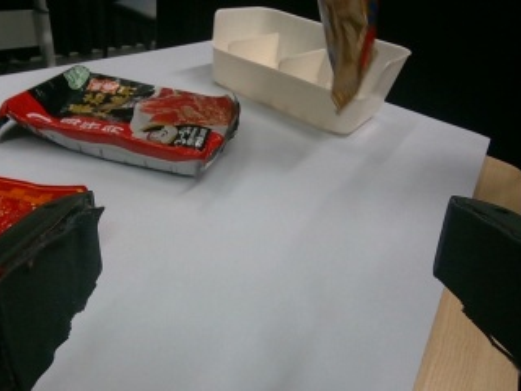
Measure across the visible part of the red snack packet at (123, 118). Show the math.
Actual span: about 19.1 cm
Edge pixels: (13, 97), (229, 139)
Span in the image = sqrt((229 - 13)^2 + (139 - 97)^2) = 220 px
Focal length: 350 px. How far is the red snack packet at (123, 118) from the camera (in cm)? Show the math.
Depth = focal length * actual span / span in the image = 350 * 19.1 / 220 = 30.4 cm
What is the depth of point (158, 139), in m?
0.295
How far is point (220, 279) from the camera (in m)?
0.224
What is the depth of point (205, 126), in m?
0.308
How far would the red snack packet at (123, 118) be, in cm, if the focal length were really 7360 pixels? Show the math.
Depth = focal length * actual span / span in the image = 7360 * 19.1 / 220 = 639.0 cm
